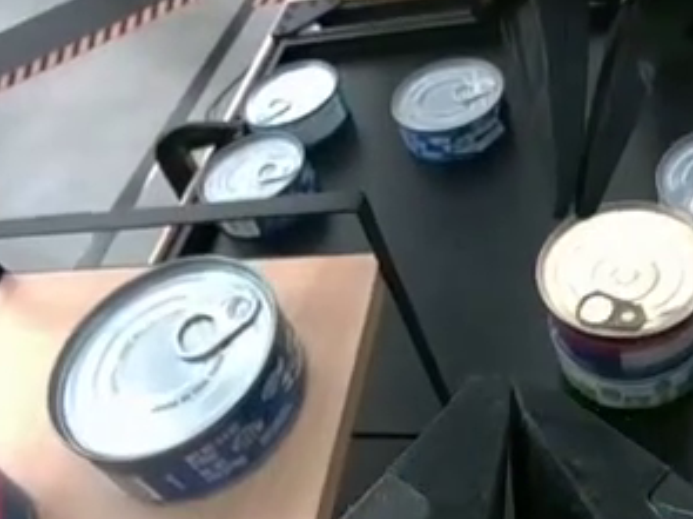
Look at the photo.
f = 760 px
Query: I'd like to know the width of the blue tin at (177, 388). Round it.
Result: ~8 cm
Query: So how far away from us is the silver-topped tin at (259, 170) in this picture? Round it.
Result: ~57 cm
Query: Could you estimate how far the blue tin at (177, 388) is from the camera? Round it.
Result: ~25 cm
